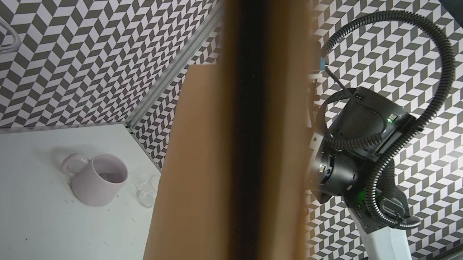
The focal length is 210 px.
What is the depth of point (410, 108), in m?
0.596
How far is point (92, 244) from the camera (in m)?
0.462
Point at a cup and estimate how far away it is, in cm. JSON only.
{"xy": [99, 179], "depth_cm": 47.7}
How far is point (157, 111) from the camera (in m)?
0.799
